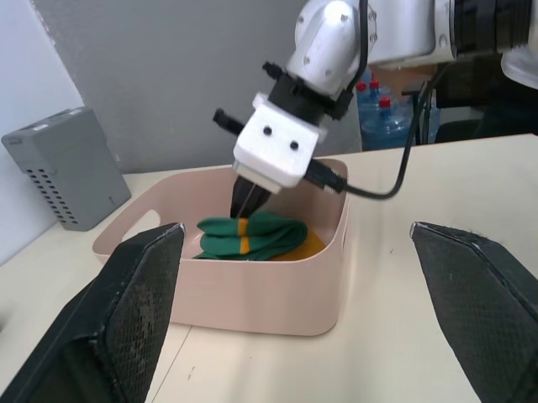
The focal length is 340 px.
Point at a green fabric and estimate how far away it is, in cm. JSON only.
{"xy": [273, 235], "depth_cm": 33.4}
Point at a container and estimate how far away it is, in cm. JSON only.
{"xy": [261, 297], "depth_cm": 26.7}
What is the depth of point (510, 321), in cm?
6.1
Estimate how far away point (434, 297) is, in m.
0.091
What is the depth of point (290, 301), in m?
0.262
